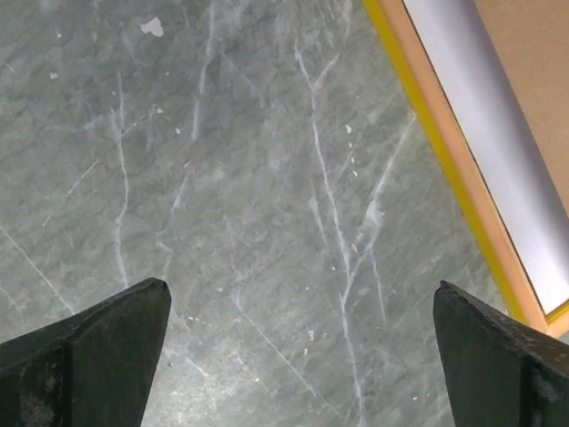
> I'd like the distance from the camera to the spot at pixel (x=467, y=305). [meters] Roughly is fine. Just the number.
0.11
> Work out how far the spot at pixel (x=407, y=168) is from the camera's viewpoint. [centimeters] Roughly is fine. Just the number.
34
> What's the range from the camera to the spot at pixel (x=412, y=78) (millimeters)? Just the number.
320
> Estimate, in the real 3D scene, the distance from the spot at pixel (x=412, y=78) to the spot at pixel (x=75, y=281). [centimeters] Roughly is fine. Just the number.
25
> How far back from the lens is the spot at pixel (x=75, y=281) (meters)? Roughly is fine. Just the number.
0.30
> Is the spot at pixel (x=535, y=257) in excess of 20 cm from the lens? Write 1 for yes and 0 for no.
1
